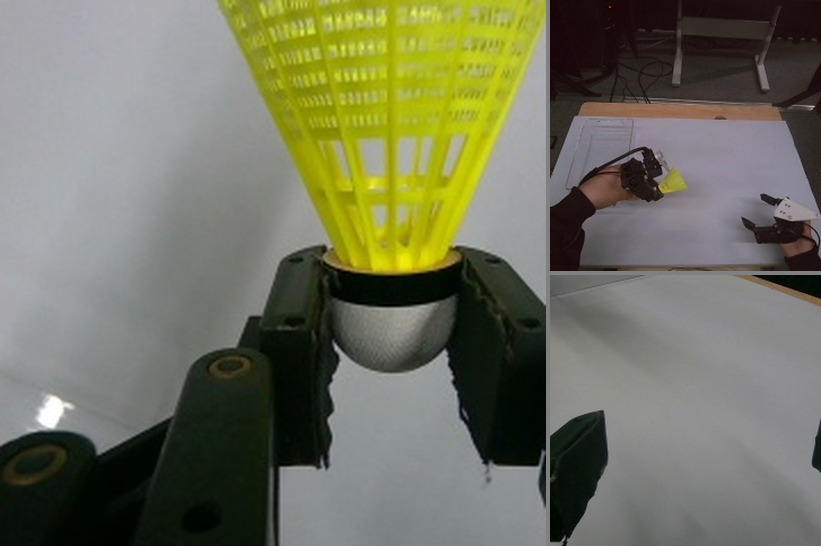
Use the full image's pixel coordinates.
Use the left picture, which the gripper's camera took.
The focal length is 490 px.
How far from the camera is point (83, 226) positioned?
24.4 cm

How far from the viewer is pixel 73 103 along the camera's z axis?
24.7cm

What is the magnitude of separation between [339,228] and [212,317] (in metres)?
0.154

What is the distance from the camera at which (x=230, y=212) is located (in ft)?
0.781

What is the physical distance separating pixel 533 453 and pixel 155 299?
0.192 m

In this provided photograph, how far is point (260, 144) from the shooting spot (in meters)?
0.238

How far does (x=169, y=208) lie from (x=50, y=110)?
0.073m

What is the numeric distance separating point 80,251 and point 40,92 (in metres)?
0.078

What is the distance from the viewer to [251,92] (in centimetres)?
24.0

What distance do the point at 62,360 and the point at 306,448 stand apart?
192 mm

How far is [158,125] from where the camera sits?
243 millimetres

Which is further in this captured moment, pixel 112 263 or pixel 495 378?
pixel 112 263

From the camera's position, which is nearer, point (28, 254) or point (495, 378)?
point (495, 378)

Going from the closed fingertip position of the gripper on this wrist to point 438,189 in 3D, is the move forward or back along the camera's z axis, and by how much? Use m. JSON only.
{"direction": "back", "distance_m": 0.028}

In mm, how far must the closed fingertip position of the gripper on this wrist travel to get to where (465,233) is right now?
137

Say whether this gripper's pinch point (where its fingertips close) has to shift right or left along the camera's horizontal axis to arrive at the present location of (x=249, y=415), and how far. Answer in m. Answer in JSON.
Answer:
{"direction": "left", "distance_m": 0.029}

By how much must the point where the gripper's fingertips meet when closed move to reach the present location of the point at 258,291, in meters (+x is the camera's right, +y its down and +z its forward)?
(-0.032, 0.003, 0.125)

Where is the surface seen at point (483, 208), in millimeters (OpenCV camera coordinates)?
(102, -31, 227)

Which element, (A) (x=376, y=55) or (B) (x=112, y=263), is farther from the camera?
(B) (x=112, y=263)

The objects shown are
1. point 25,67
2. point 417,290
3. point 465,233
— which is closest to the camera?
point 417,290

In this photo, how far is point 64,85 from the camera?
9.74 inches

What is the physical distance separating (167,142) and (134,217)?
3.9 cm

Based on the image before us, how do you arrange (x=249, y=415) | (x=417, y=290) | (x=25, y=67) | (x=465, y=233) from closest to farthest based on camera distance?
(x=249, y=415), (x=417, y=290), (x=465, y=233), (x=25, y=67)

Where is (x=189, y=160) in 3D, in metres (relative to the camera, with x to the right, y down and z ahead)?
(-0.038, -0.053, 0.241)

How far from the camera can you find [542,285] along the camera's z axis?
22.3cm

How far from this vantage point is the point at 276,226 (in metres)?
0.236

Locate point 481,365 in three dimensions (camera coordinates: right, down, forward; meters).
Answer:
(0.035, 0.016, 0.079)
